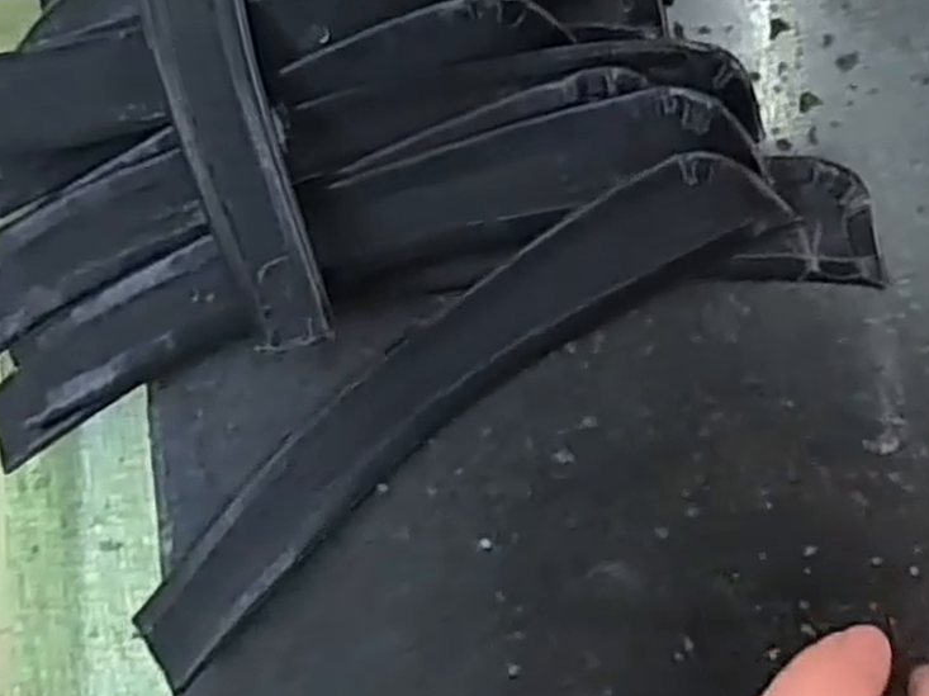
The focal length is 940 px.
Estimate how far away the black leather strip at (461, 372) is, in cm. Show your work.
Endpoints: (142, 640), (746, 166)
Physical size ≈ 15.8 cm
Size in pixels = √((746 − 142)² + (640 − 166)²) = 768 px
Distance = focal length × physical size ÷ size in pixels = 940 × 15.8 ÷ 768 = 19.3 cm
